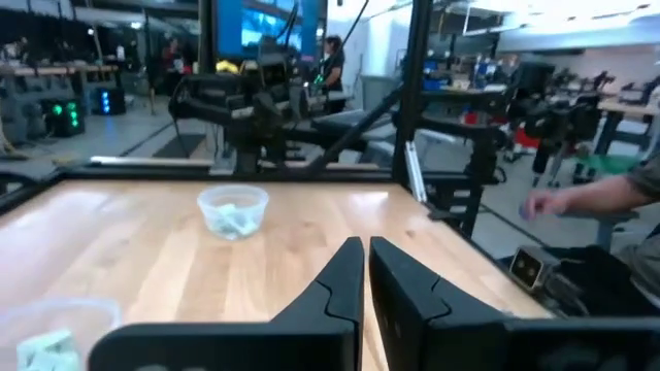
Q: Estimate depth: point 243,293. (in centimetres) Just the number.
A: 38.6
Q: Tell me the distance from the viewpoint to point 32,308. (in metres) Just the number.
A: 0.337
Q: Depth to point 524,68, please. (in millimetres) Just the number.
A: 791
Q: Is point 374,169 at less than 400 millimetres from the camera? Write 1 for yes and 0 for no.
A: 0
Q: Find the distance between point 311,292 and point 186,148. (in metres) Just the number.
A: 3.485
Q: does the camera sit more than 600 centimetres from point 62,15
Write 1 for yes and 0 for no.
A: 0
